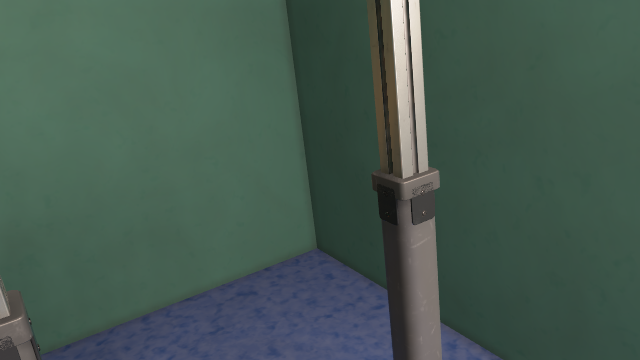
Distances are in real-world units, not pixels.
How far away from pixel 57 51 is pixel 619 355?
196.5 centimetres

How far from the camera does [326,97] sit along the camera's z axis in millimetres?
2251

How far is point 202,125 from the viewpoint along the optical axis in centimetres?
224.2

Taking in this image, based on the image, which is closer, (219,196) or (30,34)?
(30,34)

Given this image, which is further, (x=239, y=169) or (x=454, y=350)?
(x=239, y=169)

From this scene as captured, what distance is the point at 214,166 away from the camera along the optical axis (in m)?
2.310

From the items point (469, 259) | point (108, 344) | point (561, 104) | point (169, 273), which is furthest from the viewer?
point (169, 273)

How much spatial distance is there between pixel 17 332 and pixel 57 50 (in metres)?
1.750

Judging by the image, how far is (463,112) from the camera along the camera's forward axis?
162.8 centimetres

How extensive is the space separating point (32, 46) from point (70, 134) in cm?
32.2

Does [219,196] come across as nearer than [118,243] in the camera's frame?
No

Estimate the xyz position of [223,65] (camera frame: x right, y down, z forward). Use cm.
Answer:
(-39.4, -46.7, 223.5)

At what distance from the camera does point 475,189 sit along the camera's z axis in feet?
5.483

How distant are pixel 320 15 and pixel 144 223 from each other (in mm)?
1081

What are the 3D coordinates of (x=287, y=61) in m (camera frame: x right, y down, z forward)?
(-0.142, -0.517, 2.387)

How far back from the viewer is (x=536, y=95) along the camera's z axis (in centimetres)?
139.8

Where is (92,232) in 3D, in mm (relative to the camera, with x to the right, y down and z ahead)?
(-872, 201, 2099)

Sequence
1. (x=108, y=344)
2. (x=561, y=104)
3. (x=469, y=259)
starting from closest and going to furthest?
(x=561, y=104) → (x=469, y=259) → (x=108, y=344)

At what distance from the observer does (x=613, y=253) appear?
4.375 ft

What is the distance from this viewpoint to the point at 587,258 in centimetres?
140.0

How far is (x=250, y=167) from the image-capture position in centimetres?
240.2

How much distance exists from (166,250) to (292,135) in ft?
2.435

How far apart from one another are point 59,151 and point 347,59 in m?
1.102
